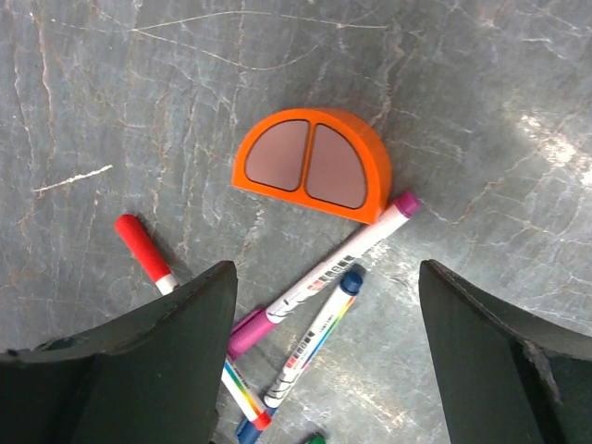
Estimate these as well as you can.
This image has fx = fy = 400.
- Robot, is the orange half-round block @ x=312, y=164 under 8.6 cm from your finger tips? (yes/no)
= yes
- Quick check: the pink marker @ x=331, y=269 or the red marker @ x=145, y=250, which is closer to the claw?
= pink marker
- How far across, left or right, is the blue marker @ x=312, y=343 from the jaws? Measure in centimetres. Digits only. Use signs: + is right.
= -0.9
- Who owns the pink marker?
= The photo can't show who owns it.
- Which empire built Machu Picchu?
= Machu Picchu was built by the Inca Empire.
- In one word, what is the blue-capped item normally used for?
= Writing
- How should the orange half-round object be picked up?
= Grip it by opposite sides.
